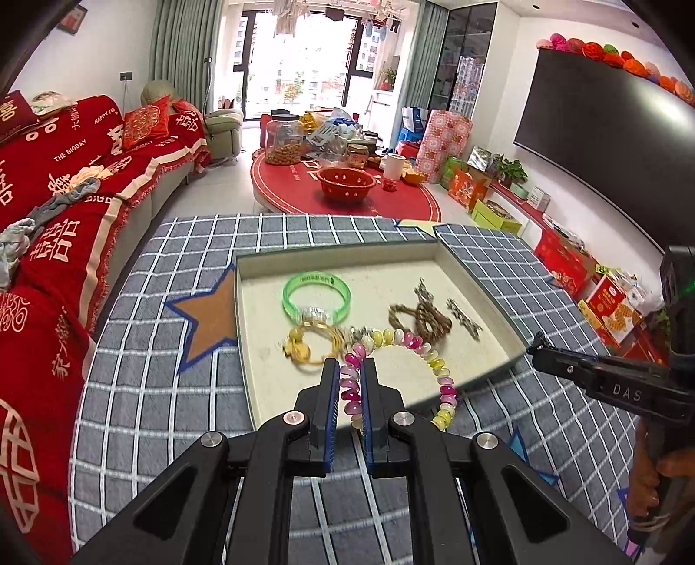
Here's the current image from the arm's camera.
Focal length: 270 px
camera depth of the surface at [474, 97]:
1.870 metres
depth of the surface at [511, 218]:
1.727 metres
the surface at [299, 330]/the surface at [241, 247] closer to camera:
the surface at [299, 330]
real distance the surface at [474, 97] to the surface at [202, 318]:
2.896 metres
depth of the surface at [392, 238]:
0.431 metres
